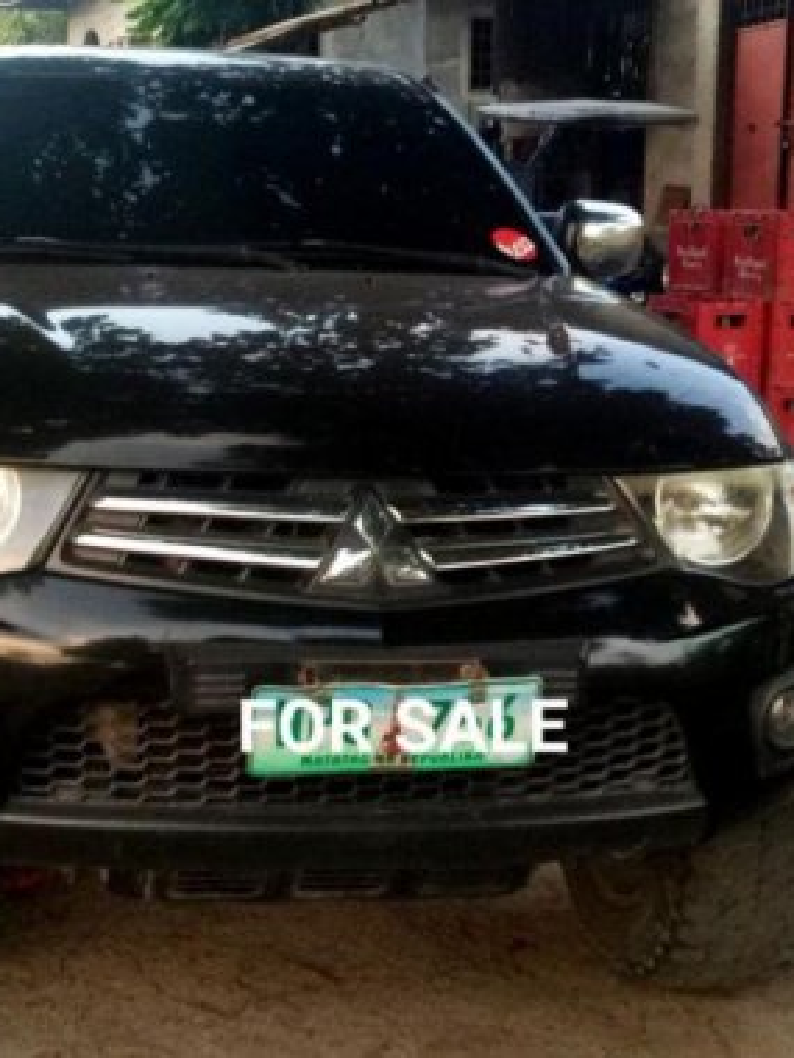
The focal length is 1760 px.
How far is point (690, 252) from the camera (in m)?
6.02
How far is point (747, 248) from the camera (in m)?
5.68
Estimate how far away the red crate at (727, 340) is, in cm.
555.9
